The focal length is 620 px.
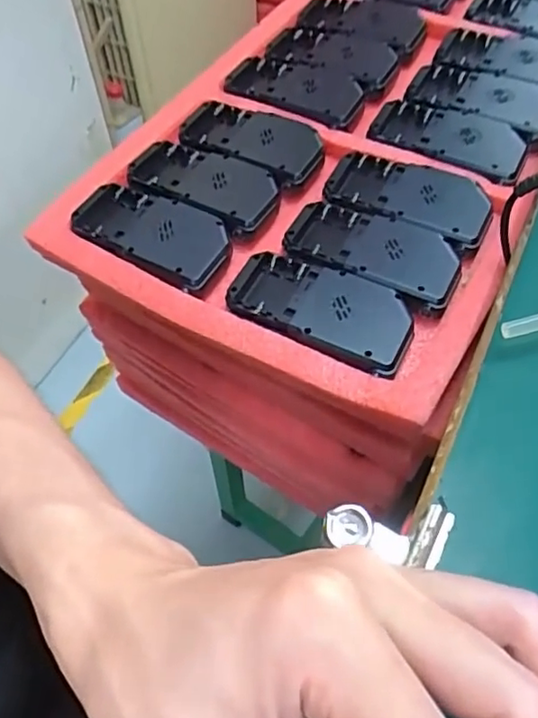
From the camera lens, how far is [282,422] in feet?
1.49

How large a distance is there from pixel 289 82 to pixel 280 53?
0.05 meters

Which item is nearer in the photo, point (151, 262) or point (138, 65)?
point (151, 262)

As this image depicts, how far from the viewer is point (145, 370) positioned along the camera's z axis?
0.54 m

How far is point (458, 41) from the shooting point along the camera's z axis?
1.832 feet

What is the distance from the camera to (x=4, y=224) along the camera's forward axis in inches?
43.09

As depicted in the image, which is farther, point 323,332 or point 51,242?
point 51,242

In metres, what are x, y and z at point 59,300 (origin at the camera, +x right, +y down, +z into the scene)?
(-0.378, -0.104, 1.122)

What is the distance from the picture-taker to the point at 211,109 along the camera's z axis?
1.680ft

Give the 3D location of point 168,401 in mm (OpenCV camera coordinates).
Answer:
(-93, 40, 575)

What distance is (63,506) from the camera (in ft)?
0.72

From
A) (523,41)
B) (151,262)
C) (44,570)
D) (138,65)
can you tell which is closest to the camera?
(44,570)

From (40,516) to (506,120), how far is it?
0.44m

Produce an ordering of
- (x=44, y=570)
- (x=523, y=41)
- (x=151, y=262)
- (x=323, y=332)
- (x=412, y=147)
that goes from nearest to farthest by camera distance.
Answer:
(x=44, y=570) → (x=323, y=332) → (x=151, y=262) → (x=412, y=147) → (x=523, y=41)

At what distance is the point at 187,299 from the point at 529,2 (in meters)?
0.46

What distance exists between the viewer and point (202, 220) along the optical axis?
0.43 metres

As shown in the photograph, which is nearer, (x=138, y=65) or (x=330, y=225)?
(x=330, y=225)

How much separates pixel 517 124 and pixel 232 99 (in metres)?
0.23

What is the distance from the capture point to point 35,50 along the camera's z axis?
924 mm

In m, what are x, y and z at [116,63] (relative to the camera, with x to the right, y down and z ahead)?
(-0.306, -0.594, 1.262)

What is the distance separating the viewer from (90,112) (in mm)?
1024

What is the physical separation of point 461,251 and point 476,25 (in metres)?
0.28

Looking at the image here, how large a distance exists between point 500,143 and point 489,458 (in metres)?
0.29
